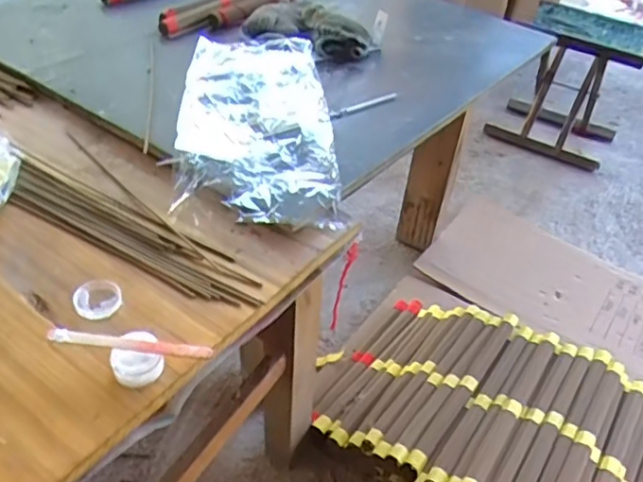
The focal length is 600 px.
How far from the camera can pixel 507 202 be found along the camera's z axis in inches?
54.63

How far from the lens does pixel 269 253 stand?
569 millimetres

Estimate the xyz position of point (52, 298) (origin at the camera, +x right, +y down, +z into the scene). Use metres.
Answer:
(-0.227, 0.048, 0.507)

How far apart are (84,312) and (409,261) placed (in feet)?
2.57

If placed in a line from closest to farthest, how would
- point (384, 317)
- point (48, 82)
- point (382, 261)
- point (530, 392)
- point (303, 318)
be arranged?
point (303, 318)
point (48, 82)
point (530, 392)
point (384, 317)
point (382, 261)

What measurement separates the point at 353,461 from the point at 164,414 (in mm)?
467

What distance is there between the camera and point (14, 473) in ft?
1.28

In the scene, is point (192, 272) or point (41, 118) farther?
point (41, 118)

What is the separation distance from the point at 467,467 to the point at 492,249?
0.54m

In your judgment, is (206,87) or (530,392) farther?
(530,392)

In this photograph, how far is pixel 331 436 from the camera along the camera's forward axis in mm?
831

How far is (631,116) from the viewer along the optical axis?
5.819 ft

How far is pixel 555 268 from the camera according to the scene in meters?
1.19

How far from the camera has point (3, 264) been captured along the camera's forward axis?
1.749 feet

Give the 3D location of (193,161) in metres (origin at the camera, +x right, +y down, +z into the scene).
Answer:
(-0.130, -0.081, 0.607)

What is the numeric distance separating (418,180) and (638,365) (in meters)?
0.50

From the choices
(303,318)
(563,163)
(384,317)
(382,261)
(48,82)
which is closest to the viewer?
(303,318)

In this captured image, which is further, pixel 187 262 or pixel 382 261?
pixel 382 261

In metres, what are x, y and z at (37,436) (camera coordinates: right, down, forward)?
(-0.195, 0.134, 0.412)

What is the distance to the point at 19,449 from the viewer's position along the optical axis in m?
0.40

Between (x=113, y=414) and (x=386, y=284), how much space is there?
760 millimetres

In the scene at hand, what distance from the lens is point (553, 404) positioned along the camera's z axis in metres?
0.86

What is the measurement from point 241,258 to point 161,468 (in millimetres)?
451
